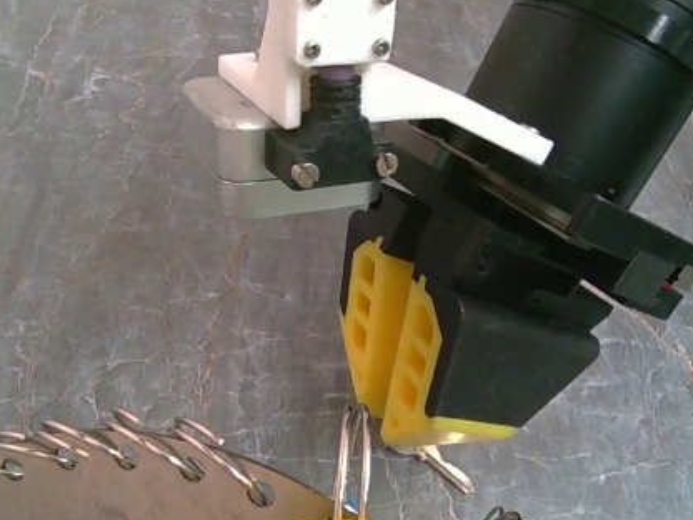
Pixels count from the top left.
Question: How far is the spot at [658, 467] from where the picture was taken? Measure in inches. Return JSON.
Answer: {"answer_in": 9.8}

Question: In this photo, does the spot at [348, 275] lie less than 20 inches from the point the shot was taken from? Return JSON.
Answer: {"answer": true}

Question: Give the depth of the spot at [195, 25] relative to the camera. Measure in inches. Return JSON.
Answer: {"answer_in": 15.8}

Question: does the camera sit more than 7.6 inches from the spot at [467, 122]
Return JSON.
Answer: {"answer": false}

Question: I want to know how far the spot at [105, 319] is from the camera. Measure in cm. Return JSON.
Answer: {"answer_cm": 24.5}

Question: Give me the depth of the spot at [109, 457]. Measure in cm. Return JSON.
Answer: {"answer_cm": 11.4}

